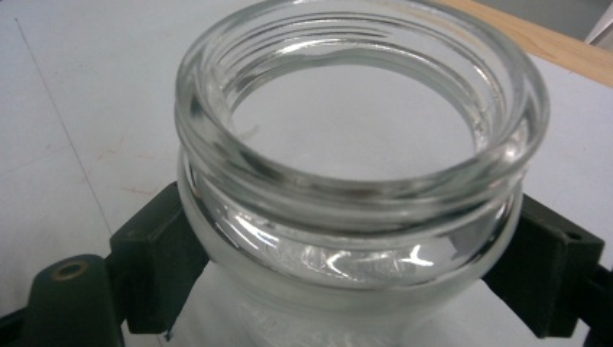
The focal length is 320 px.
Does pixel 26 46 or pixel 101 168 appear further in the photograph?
pixel 26 46

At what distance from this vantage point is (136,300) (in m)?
0.066

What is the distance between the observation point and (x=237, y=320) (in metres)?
0.118

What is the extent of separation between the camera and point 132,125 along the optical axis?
192 mm

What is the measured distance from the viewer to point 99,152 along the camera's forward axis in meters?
0.178

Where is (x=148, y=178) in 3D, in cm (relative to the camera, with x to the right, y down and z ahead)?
(-8.4, 0.3, 16.7)

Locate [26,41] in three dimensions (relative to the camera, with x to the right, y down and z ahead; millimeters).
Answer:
(-225, -107, 252)

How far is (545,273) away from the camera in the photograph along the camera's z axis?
0.069 metres

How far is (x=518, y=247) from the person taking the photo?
0.076 meters

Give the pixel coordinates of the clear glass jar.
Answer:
(354,166)

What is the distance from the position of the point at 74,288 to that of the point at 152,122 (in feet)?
0.520

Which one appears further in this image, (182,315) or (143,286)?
(182,315)

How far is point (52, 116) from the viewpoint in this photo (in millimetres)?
198

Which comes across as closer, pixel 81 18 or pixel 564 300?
pixel 564 300

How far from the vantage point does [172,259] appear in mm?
71

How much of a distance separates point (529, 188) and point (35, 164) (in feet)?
0.874

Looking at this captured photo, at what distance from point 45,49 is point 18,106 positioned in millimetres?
69
